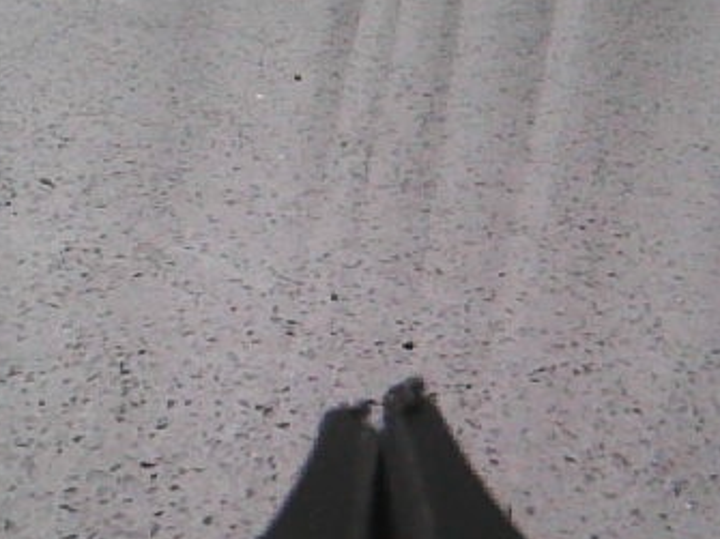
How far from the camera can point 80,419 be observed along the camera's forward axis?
0.761 ft

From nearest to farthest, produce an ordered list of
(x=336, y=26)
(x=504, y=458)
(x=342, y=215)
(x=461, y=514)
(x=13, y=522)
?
(x=461, y=514) < (x=13, y=522) < (x=504, y=458) < (x=342, y=215) < (x=336, y=26)

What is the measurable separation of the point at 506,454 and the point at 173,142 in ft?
0.563

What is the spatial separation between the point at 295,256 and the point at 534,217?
0.262 feet

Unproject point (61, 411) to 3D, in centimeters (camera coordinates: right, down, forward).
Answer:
(-6.5, 3.1, 23.4)

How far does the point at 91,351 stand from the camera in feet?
0.828

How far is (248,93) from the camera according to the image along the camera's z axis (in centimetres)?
39.2

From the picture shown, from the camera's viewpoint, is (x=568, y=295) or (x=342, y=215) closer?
(x=568, y=295)

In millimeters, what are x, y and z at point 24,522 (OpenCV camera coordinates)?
(-64, 48, 207)

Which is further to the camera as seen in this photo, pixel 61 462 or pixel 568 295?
pixel 568 295

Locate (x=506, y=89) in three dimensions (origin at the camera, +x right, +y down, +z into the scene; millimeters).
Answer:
(59, -72, 417)

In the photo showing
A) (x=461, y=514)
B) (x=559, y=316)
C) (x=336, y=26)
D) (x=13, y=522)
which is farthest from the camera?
(x=336, y=26)

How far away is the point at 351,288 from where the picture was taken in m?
0.284

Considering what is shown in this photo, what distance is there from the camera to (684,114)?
41.1 centimetres

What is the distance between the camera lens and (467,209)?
0.329m

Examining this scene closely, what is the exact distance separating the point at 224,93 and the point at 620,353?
18.9 centimetres

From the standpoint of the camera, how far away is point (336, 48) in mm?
441

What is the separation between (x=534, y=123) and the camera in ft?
1.278

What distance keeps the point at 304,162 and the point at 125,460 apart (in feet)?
0.483

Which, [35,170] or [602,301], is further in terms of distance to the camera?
[35,170]

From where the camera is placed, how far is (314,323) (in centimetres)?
26.9

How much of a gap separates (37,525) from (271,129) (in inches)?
7.42

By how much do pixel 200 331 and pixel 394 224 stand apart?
7.8cm
